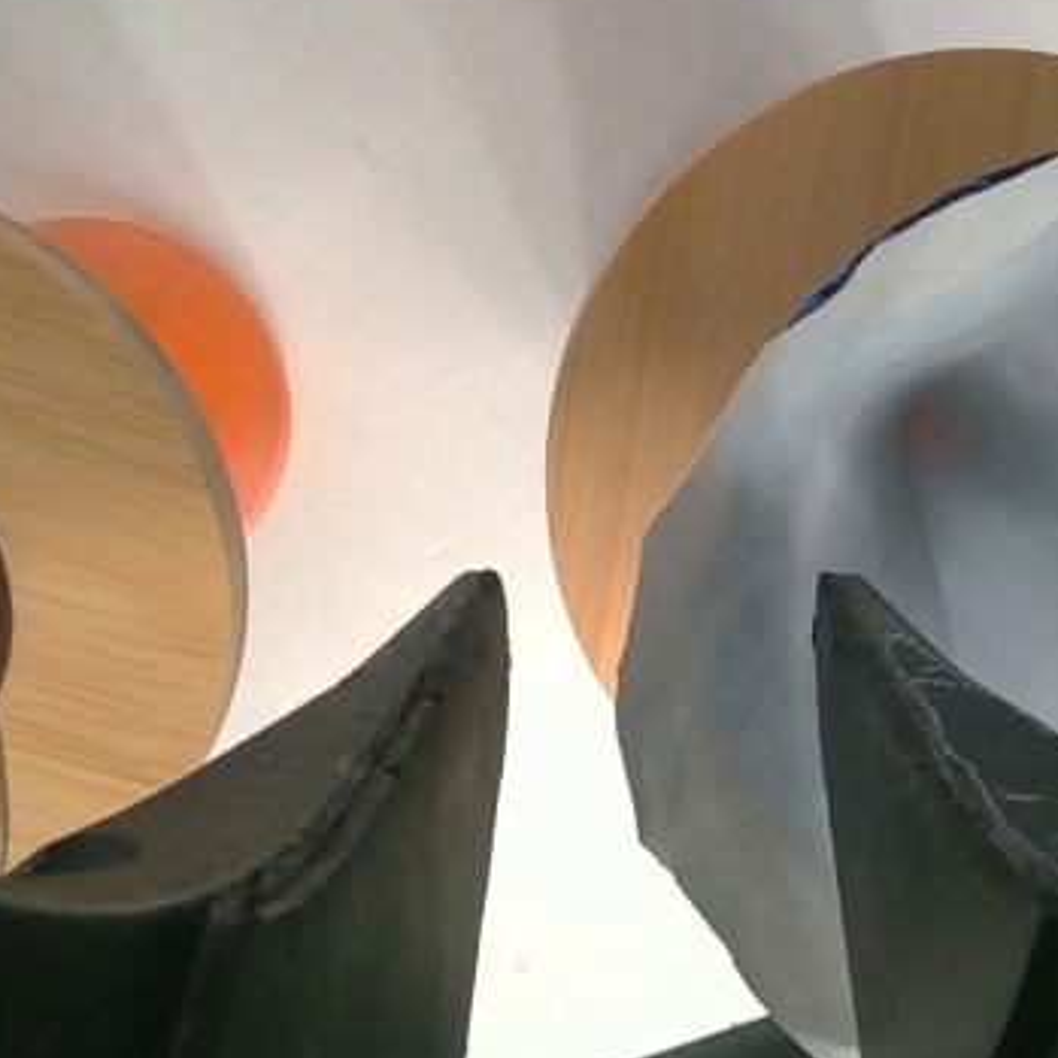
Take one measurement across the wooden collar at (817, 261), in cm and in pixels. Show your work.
True span ≈ 9.4 cm
Edges: (549, 531), (1026, 52)
Span in the image = sqrt((1026 - 549)^2 + (531 - 52)^2) = 676 px
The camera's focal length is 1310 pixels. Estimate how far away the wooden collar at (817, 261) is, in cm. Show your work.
Distance = focal length * true span / span in the image = 1310 * 9.4 / 676 = 18.2 cm
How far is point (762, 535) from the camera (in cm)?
13.2
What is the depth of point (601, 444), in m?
0.187
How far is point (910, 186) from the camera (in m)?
0.182
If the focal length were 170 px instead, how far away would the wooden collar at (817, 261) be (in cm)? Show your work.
Distance = focal length * true span / span in the image = 170 * 9.4 / 676 = 2.4 cm
